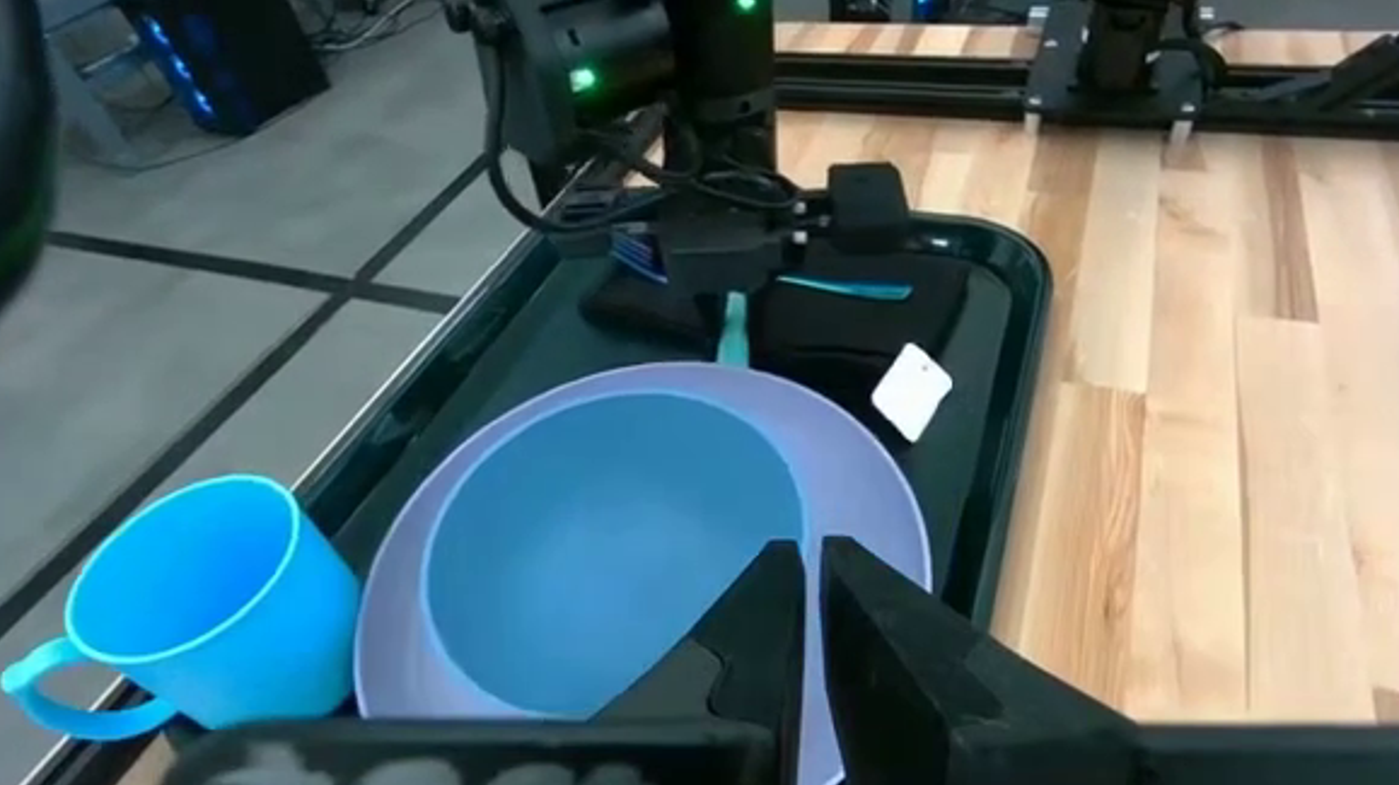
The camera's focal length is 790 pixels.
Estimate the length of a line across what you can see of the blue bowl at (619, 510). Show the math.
Actual span ~ 14.7 cm
Opposite edges: (448, 661), (741, 416)
Span in pixels = sqrt((741 - 448)**2 + (661 - 416)**2) = 382 px
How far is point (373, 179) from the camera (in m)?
2.527
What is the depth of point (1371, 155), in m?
0.540
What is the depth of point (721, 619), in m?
0.078
